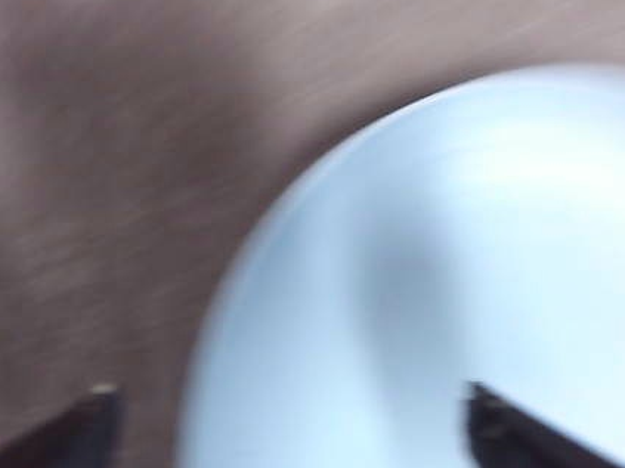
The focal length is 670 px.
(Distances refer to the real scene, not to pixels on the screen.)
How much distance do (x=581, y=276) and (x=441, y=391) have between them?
0.060m

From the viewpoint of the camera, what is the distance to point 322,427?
0.195 m

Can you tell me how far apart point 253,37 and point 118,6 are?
0.146 feet

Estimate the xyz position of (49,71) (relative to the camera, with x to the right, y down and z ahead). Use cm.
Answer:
(-8.3, -5.1, 21.3)

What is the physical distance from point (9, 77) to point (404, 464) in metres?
0.169

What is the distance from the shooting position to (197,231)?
207mm

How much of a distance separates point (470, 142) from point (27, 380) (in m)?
0.151

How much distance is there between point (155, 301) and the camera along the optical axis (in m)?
0.200

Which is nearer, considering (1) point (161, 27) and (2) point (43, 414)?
(2) point (43, 414)

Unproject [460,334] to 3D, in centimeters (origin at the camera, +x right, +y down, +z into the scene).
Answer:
(4.6, 3.1, 20.8)

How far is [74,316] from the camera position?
195 millimetres

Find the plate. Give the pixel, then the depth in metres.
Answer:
(548, 331), 0.213 metres

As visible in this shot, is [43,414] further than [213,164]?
No

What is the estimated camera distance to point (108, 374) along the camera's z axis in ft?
0.631

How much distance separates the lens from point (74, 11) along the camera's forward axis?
220mm

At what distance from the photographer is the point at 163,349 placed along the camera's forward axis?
19.7cm

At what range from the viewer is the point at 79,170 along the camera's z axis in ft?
0.678
